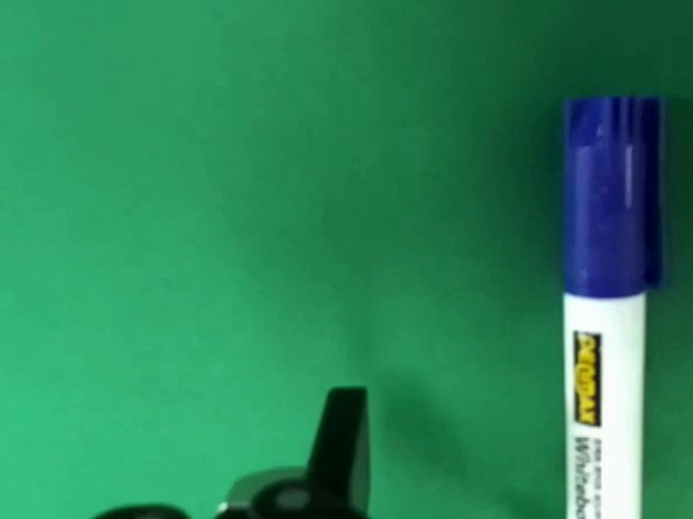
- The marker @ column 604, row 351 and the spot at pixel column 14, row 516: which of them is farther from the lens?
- The spot at pixel column 14, row 516 is the farther one.
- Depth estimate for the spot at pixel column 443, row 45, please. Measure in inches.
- Approximately 6.5 inches.
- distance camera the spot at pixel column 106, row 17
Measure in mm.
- That's 175 millimeters.
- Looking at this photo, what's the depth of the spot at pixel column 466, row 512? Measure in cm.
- 18.4 centimeters.
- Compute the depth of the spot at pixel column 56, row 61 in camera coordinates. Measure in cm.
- I'd say 17.9 centimeters.
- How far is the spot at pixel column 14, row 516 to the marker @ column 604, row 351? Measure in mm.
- Around 143 millimeters.
